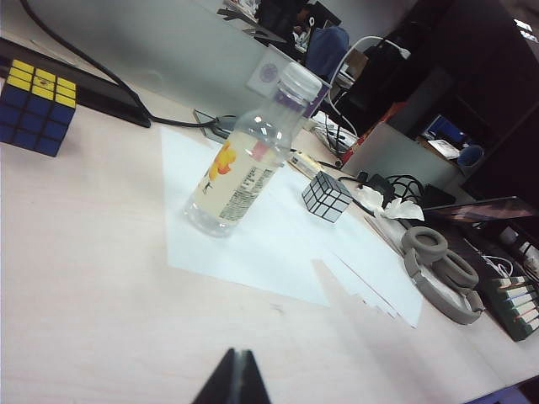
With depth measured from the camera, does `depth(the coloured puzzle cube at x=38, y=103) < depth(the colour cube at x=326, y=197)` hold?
yes
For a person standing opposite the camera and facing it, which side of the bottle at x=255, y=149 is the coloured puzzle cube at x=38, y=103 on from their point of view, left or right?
right
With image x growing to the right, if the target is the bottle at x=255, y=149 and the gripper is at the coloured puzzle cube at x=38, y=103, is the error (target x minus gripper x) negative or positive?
positive
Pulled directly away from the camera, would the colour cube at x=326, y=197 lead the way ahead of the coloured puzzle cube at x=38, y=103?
yes
